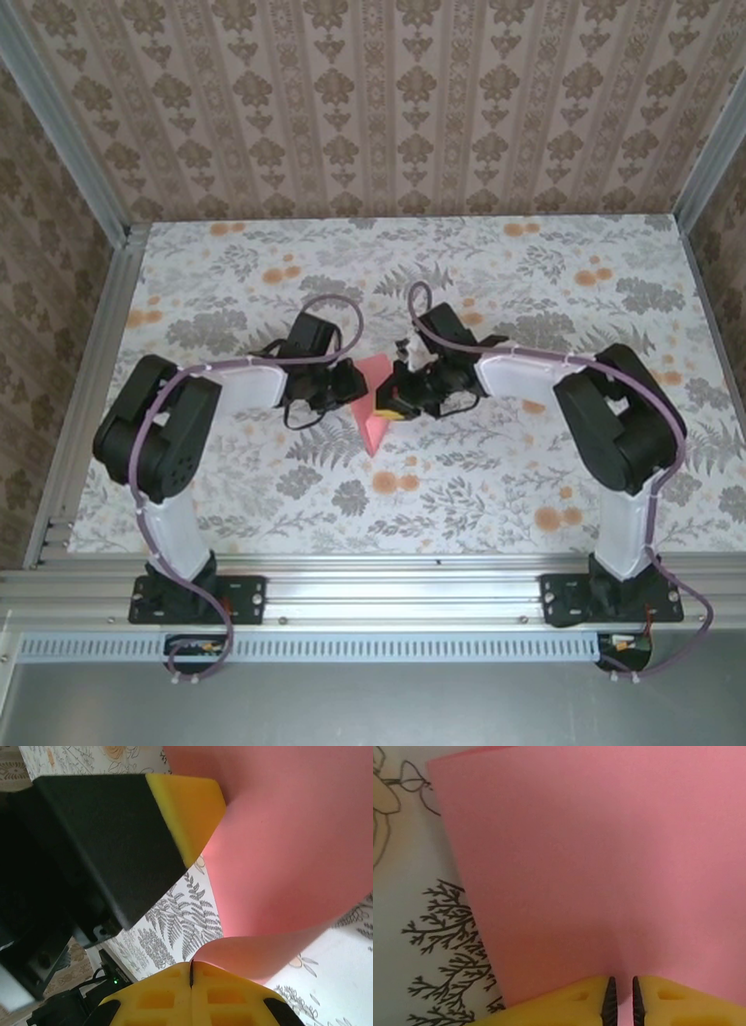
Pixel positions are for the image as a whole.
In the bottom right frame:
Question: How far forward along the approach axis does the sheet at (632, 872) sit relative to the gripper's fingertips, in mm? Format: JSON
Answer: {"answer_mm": 9}

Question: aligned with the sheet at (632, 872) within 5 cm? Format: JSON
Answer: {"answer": true}

